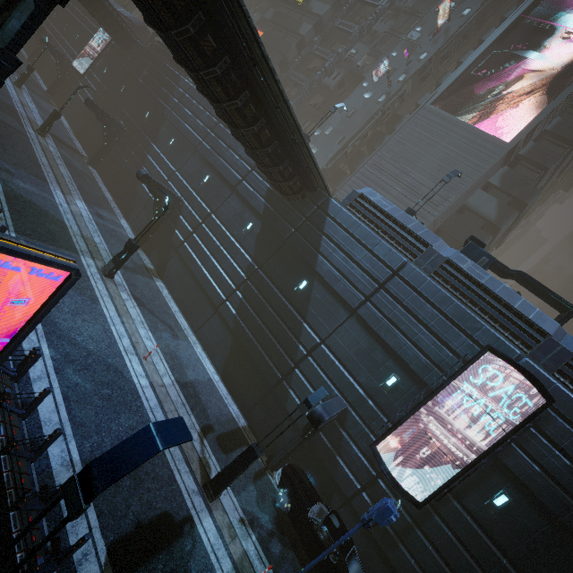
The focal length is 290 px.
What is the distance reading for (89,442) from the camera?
335 inches

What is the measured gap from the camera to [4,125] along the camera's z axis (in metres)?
19.8

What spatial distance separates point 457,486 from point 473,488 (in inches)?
25.5

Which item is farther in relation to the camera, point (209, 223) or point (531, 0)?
point (531, 0)

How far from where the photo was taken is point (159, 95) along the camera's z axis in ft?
86.4

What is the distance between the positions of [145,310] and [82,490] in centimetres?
1418

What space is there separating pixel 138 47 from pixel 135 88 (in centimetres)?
559

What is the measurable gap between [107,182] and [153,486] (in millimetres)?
26620

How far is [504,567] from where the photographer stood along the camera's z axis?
10250 millimetres

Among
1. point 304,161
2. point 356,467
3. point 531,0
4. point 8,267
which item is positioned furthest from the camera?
point 531,0

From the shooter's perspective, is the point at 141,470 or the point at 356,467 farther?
the point at 356,467

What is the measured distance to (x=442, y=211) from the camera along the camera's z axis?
24.8 meters

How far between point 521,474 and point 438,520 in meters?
3.60

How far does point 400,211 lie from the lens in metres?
15.9

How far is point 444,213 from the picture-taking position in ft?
84.8

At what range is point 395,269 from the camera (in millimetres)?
14336

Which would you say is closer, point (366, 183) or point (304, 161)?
point (304, 161)

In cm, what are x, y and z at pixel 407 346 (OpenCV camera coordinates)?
(560, 275, 1323)

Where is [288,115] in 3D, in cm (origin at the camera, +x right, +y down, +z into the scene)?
(10, -731, 1227)

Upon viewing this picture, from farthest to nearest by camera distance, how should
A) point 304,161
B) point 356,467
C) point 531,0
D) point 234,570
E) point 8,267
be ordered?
point 531,0 → point 304,161 → point 356,467 → point 8,267 → point 234,570

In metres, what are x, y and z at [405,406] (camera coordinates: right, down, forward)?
(5.22, 5.30, 12.60)

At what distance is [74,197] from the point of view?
19.9 meters

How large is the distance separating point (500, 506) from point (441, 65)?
4186 centimetres
